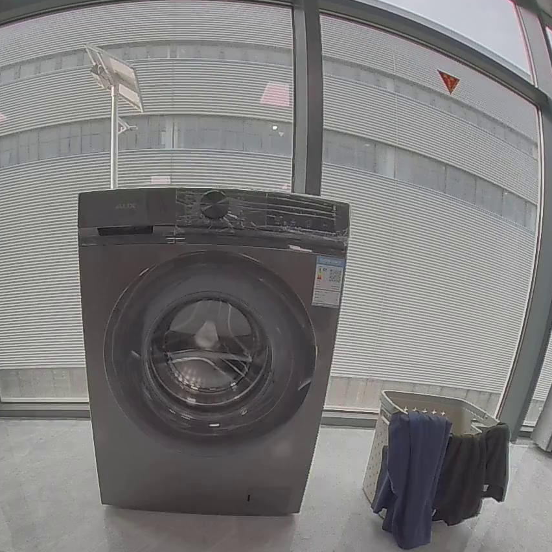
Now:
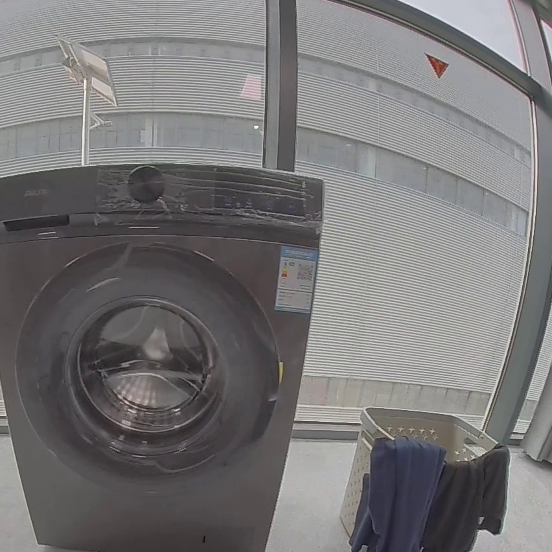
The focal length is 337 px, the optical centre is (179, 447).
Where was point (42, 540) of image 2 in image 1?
[106, 500]
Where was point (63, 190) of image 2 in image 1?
[147, 206]
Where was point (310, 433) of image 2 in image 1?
[336, 420]
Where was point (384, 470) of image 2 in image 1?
[399, 439]
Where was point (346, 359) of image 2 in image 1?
[369, 357]
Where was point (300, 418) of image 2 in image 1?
[328, 406]
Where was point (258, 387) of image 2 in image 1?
[297, 368]
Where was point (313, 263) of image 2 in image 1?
[341, 267]
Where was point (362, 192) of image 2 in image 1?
[381, 200]
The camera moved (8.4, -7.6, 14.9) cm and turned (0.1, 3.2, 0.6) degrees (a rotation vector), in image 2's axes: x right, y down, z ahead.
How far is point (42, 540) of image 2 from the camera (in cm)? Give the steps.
Match in image 1: (106, 500)
Lens distortion: too large to triangulate
Estimated depth ≈ 81.4 cm
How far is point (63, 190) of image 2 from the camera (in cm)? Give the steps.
Match in image 1: (147, 206)
Lens distortion: too large to triangulate
Estimated depth ≈ 44.9 cm
